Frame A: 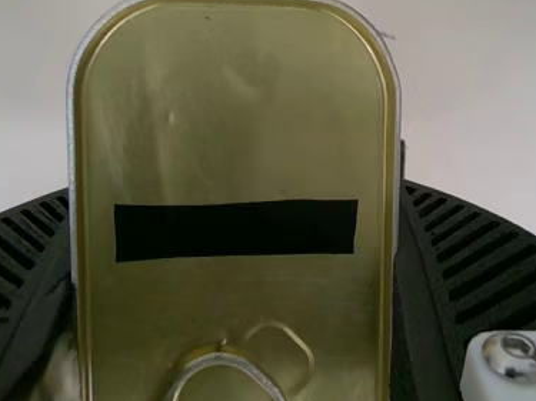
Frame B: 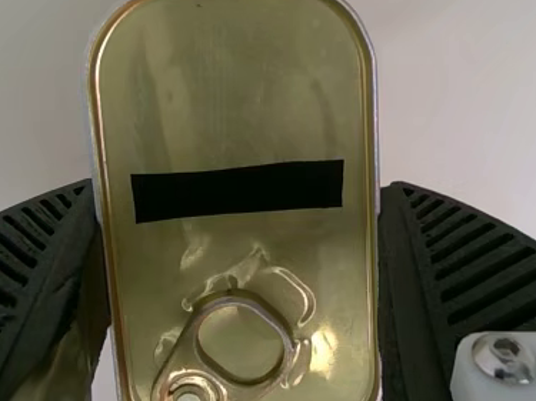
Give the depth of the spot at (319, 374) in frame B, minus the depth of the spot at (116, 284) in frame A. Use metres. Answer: 0.024
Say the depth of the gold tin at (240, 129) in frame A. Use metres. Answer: 0.098
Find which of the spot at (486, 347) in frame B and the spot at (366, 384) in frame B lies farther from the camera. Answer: spot at (366, 384) in frame B
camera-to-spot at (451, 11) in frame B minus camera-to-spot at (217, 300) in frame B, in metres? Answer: 0.077
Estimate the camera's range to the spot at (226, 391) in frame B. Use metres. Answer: 0.122
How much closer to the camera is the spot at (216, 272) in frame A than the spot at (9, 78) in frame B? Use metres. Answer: 0.095
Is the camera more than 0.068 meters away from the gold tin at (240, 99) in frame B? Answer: Yes
